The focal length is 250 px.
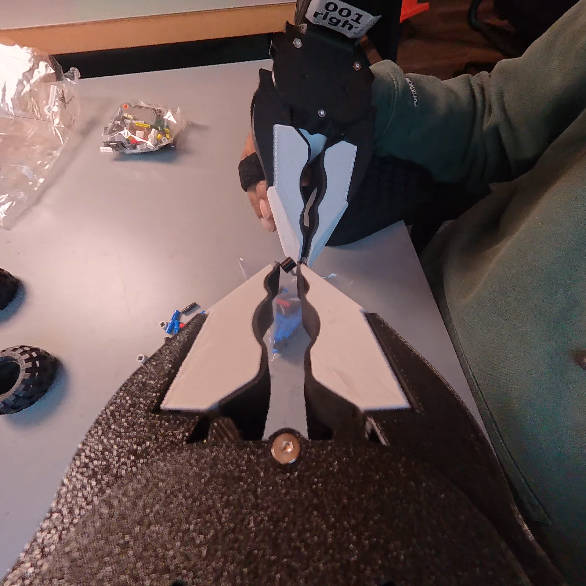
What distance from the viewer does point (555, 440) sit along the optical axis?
16.8cm

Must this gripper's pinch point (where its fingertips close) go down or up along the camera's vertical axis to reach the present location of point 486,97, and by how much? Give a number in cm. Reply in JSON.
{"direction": "up", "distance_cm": 21.2}

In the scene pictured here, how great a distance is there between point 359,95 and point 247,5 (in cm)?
36.3

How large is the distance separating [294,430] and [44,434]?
21.5 centimetres

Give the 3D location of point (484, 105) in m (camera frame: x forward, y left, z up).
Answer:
(0.286, -0.223, 0.218)

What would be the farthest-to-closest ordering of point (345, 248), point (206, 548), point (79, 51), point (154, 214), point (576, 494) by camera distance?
point (79, 51) → point (154, 214) → point (345, 248) → point (576, 494) → point (206, 548)

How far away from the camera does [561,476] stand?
167 millimetres

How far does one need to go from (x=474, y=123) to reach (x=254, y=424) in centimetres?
40.3

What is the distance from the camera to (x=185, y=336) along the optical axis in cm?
8.5

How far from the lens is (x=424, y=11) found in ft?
6.058

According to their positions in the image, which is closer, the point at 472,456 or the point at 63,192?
the point at 472,456

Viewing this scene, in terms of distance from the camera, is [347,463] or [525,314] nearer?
[347,463]

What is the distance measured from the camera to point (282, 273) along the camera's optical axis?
0.255 metres

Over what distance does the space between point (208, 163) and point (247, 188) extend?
168mm

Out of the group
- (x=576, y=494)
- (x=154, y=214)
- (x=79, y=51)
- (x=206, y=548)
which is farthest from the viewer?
(x=79, y=51)

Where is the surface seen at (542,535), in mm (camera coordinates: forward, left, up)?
(181, -184, -178)

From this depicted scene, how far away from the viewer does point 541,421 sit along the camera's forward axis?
17.3cm

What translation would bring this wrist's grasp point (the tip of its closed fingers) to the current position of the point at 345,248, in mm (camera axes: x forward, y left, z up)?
(122, -58, 35)

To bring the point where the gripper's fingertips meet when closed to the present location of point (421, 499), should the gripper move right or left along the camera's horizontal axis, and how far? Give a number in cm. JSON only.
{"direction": "right", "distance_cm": 2.4}

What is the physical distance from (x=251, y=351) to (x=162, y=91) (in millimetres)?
499

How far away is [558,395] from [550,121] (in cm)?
26.6

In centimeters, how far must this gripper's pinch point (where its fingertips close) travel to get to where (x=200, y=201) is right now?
21.5

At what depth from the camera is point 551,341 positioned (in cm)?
16.9

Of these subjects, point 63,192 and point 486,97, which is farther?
point 63,192

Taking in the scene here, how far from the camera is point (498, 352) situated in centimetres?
19.1

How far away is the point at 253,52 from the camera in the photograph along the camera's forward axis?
0.435 meters

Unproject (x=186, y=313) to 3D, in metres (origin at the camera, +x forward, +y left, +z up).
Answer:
(0.250, 0.109, -0.021)
